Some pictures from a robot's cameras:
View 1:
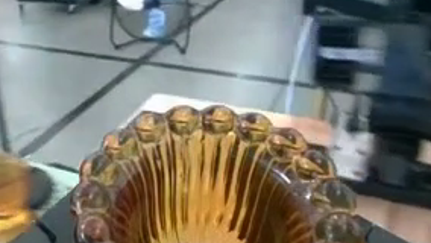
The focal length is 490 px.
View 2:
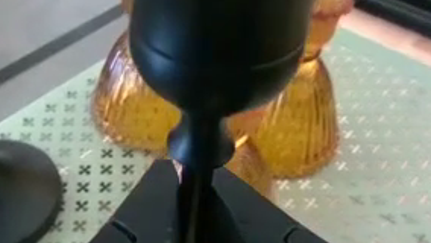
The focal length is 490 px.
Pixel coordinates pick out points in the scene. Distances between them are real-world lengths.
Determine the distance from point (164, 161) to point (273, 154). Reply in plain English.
approx 15.7 cm
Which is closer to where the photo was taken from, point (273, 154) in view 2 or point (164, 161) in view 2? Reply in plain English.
Should be point (164, 161) in view 2.
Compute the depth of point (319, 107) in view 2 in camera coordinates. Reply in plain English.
That's 26.1 cm.
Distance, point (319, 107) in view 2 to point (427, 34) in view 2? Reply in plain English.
approx 40.6 cm
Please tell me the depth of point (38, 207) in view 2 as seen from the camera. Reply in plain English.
22.0 cm.
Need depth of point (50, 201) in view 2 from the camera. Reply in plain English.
The camera is 22.6 cm from point (50, 201) in view 2.
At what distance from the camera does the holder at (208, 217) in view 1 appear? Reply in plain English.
I'd estimate 9.5 cm.
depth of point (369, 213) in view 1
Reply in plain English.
Estimated at 62.7 cm.
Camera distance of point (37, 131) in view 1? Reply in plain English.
Point (37, 131) in view 1 sits about 241.4 cm away.
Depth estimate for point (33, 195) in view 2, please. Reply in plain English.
Around 22.2 cm.
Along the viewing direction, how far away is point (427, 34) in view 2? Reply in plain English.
The camera is 60.6 cm from point (427, 34) in view 2.
